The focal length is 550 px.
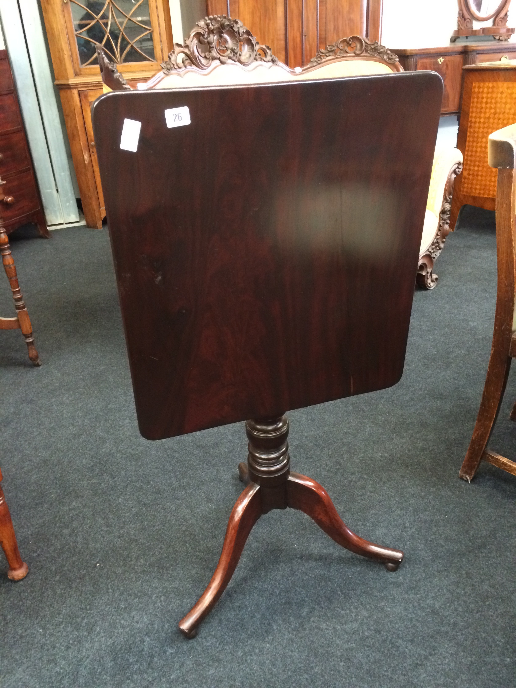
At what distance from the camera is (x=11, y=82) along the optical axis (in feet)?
10.2

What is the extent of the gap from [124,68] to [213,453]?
2.79 metres

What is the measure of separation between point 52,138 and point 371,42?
7.28 ft

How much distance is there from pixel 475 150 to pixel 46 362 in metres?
2.50

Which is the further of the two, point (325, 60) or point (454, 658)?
point (325, 60)

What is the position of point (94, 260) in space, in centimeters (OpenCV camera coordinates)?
(-91, -47, 308)

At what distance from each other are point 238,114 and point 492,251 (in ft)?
8.62

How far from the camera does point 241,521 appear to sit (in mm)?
1067

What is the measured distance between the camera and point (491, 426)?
1.35 metres

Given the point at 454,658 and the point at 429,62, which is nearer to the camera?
the point at 454,658

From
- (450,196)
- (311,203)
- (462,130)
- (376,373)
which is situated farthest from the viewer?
(462,130)

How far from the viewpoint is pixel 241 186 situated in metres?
0.71

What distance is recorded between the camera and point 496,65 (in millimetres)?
2818

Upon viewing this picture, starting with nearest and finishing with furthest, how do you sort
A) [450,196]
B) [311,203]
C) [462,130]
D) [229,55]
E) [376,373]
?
1. [311,203]
2. [376,373]
3. [229,55]
4. [450,196]
5. [462,130]

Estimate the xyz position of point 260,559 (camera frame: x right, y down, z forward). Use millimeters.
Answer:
(5, 478, 1225)

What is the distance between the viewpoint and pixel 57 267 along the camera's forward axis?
119 inches

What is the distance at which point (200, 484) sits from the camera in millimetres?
1445

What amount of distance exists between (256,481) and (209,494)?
1.22 feet

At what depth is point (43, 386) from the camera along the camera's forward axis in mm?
1928

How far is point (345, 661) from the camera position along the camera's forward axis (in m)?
1.01

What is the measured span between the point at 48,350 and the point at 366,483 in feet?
4.49

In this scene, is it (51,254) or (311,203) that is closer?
(311,203)

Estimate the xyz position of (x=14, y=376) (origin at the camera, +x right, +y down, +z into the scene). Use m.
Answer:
(-0.88, 0.12, 1.99)
